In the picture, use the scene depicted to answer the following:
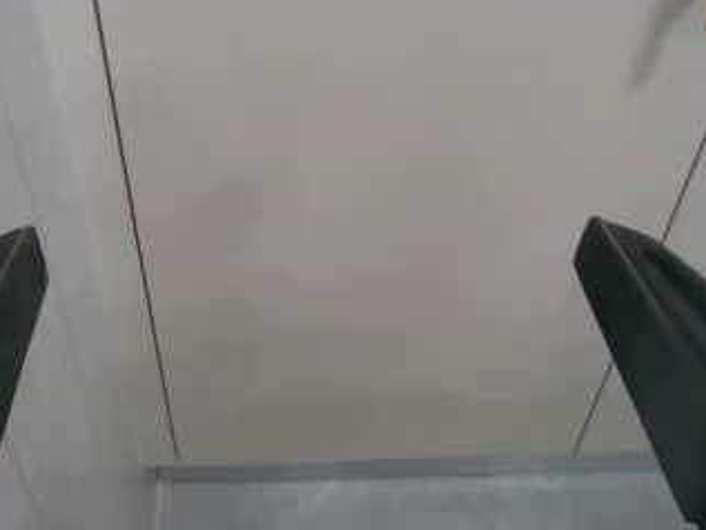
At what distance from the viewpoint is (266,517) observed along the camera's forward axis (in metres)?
0.788

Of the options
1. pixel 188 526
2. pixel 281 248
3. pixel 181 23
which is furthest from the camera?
pixel 188 526

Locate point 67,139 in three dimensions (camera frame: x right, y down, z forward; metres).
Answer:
(-0.179, -0.079, 0.437)

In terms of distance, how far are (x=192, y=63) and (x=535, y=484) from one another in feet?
2.147

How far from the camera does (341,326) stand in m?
0.582

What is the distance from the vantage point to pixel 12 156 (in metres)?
0.357

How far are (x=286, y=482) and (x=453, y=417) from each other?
0.231 m

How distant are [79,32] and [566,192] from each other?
1.114ft

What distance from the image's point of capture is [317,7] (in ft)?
1.360

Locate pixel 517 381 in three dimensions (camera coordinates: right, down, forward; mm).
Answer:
(143, 103, 660)

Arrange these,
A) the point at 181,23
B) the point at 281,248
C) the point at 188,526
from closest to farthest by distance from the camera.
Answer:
the point at 181,23 < the point at 281,248 < the point at 188,526

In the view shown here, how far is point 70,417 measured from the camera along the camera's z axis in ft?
1.483

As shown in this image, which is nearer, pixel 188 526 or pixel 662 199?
pixel 662 199

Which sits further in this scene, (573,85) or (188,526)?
(188,526)

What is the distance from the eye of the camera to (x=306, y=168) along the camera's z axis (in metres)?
0.482

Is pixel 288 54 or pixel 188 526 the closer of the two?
pixel 288 54

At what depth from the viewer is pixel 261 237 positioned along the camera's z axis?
1.682 ft

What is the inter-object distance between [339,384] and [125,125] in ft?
0.982

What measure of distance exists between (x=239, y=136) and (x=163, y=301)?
15.2 centimetres

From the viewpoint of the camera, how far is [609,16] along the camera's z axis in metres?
0.448

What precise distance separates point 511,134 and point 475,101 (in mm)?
38

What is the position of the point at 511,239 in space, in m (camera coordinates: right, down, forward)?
(0.113, -0.019, 0.548)

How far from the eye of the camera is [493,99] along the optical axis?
471 mm
